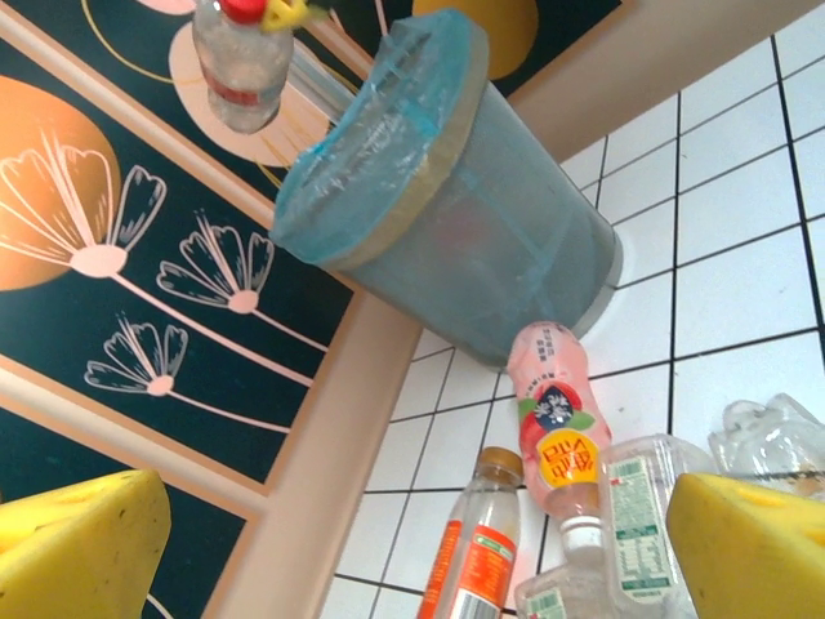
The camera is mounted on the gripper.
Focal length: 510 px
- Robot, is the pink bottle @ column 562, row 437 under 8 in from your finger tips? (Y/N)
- N
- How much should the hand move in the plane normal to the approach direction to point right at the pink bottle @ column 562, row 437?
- 4.2 in to the right; 6.7 in down
